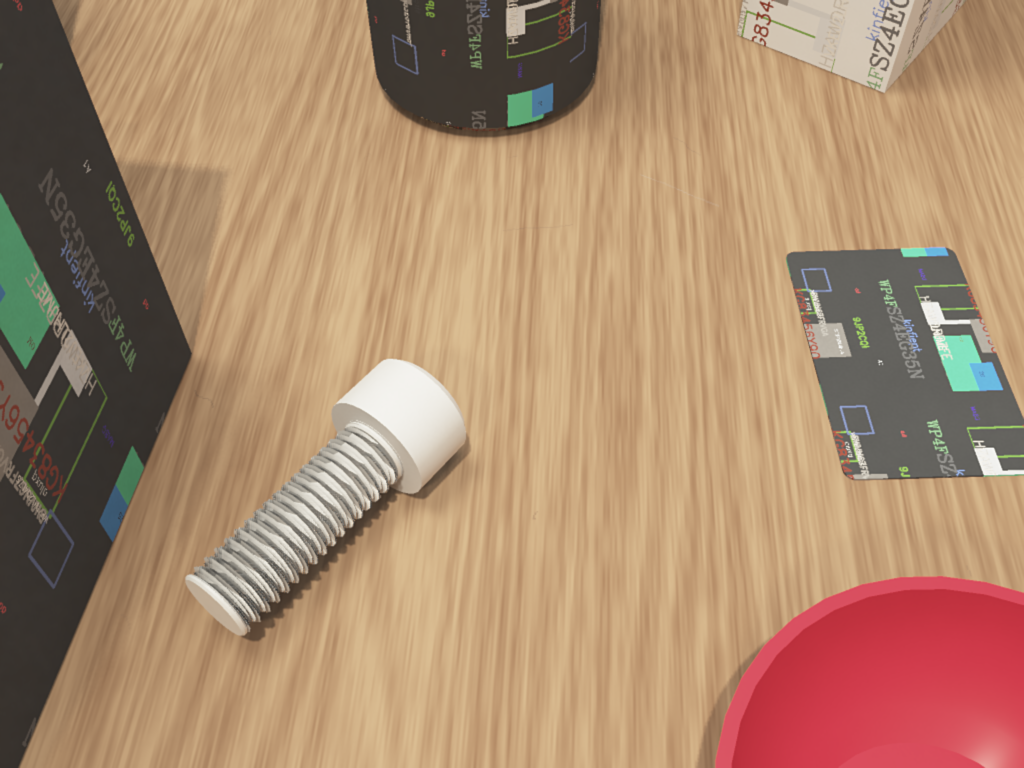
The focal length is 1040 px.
For this image, is the card at x=906, y=365 less than 14 cm away from the camera?
No.

camera to the bolt at x=333, y=489 distance pls
Answer in centimetres. Number only.
25.3

Let me know the depth of the spot at pixel x=104, y=3. Answer in centimetres. Number only.
42.4

Out of the spot at pixel x=940, y=633 and the spot at pixel x=819, y=282, which one is the farther away?
spot at pixel x=819, y=282

